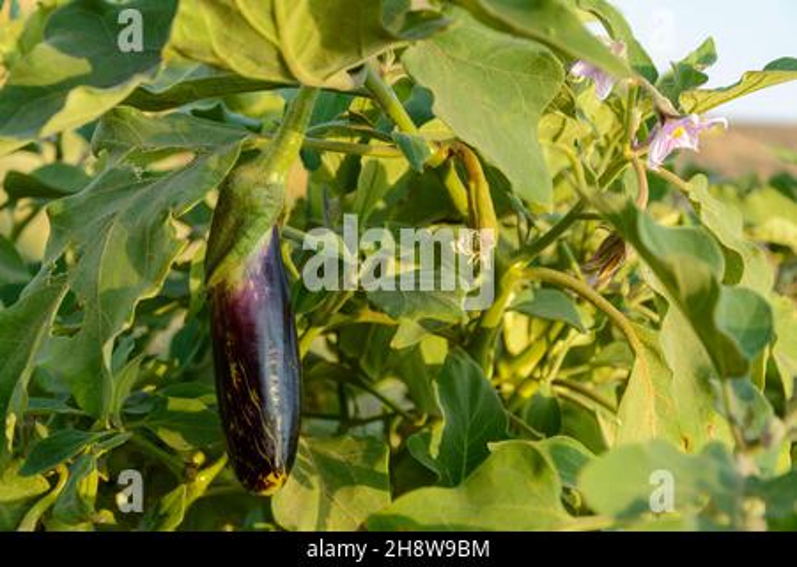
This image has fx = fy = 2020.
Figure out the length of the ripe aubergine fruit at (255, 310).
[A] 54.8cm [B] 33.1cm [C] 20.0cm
C
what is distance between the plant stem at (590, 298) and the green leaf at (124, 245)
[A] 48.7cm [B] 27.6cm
B
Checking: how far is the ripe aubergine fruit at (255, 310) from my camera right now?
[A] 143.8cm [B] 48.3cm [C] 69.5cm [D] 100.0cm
D
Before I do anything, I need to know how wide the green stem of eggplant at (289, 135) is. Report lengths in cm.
1.4cm
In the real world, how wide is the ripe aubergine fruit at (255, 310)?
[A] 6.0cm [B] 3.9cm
B
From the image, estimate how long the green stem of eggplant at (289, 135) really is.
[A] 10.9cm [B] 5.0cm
B
